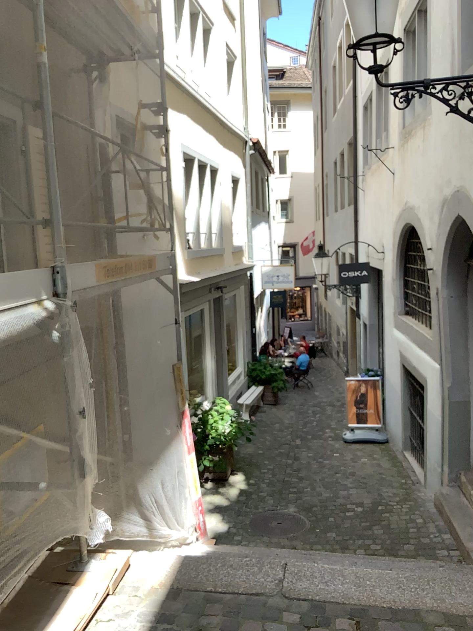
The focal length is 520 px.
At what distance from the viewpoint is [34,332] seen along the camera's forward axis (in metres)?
2.41

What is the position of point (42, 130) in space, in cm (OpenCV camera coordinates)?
(-93, -87, 249)

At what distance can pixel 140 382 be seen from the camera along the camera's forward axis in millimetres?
3844

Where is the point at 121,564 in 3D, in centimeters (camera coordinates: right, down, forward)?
(-65, 139, 291)

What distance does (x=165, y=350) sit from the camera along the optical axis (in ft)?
13.8

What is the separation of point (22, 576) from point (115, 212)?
2.21m

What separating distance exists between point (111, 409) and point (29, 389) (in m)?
1.14

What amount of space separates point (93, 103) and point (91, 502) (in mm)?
2311

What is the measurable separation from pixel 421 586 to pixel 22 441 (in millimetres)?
2083

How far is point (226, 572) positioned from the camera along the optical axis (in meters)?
2.88

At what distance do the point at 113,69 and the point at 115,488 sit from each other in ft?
9.17

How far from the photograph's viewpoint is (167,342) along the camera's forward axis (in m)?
4.25

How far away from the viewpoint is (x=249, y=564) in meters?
2.95

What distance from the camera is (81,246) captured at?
294cm

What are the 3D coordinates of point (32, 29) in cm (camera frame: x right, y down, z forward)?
(-96, -132, 244)

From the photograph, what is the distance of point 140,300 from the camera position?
3.91m

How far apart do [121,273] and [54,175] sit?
3.45 feet

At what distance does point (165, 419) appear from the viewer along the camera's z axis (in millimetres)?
4109
